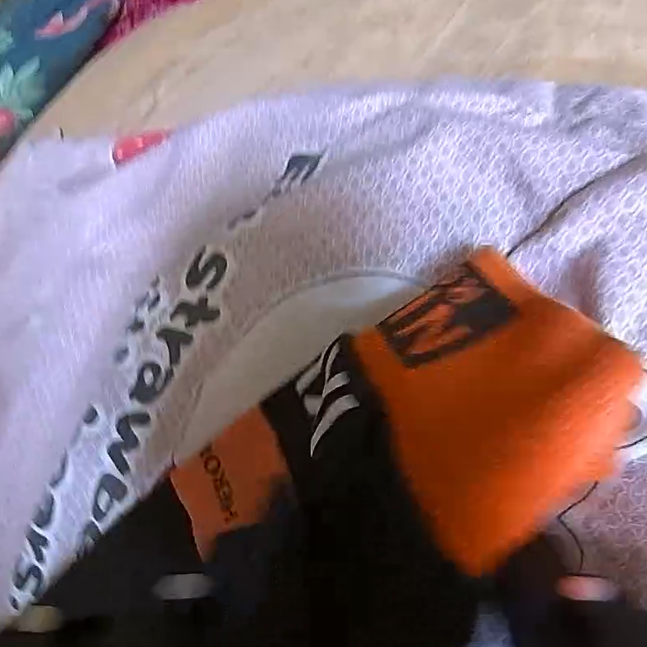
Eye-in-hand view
how wide would u say the orange cuff at pixel (497, 418) is
[centimeters] No need to be exact.
About 5 centimeters

In the actual world, the orange cuff at pixel (497, 418) is how far from the black sleeve at pixel (356, 567) (centimeters)? No need to be exact.
About 4 centimeters

